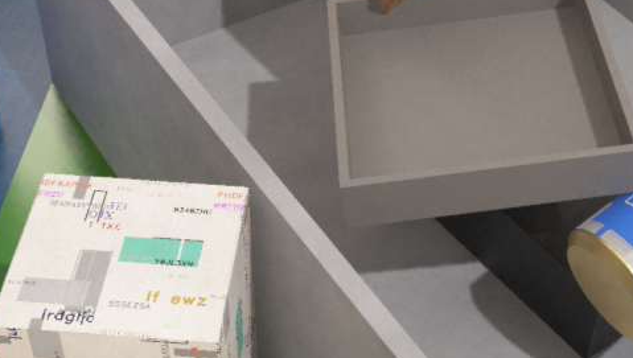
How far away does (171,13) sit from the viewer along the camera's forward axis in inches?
25.18

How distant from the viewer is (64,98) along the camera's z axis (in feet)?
2.056

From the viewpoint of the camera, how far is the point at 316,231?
40.3 cm

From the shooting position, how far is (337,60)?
49.5 cm

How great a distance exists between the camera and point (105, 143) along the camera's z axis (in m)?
0.586

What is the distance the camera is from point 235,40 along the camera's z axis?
2.158ft

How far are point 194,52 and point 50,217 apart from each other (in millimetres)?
251

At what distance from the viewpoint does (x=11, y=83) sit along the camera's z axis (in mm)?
638

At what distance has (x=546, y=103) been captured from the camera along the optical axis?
486 millimetres

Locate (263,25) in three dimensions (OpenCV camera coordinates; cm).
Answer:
(-2.9, -8.4, 66.7)

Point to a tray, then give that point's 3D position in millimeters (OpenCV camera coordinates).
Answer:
(479, 99), at (66, -32, 493)

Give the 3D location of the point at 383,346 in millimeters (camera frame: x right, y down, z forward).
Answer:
(21, 51, 373)
